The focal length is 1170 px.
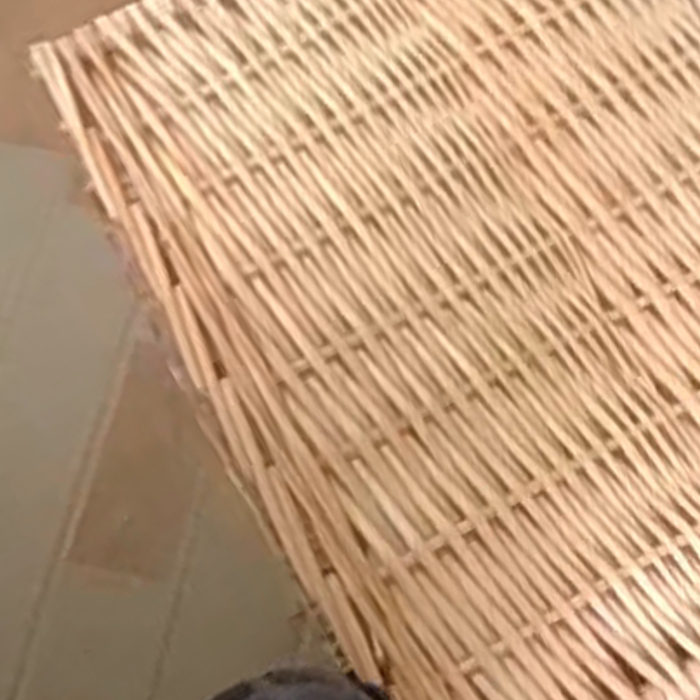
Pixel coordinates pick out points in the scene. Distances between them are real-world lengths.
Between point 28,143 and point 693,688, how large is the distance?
0.801 metres

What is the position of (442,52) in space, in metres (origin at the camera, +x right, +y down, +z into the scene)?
(0.053, -0.164, 0.689)

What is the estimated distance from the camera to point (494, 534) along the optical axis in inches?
21.80

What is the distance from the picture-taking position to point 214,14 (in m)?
0.718

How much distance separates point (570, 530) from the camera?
55.1 centimetres

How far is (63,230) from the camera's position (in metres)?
1.047

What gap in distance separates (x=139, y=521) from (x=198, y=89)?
361mm

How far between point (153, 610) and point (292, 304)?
13.90 inches

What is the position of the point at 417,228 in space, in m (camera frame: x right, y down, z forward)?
(0.037, -0.063, 0.640)

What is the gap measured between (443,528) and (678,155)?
9.77 inches

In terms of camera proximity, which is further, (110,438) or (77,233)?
(77,233)

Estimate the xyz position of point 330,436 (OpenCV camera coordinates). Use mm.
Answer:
(-9, 44, 589)

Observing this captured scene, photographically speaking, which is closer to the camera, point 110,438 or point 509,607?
point 509,607

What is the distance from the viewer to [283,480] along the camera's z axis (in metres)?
0.582

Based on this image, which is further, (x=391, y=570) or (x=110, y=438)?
(x=110, y=438)

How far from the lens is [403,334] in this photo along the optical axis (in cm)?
61.2

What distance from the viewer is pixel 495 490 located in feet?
1.851

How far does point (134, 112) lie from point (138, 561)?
14.24 inches

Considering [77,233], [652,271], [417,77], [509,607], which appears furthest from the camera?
[77,233]

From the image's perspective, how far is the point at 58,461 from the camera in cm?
93.8

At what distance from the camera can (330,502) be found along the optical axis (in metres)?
0.571

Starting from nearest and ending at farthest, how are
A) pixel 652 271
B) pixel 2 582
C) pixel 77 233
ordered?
pixel 652 271 < pixel 2 582 < pixel 77 233

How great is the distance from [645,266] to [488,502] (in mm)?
156
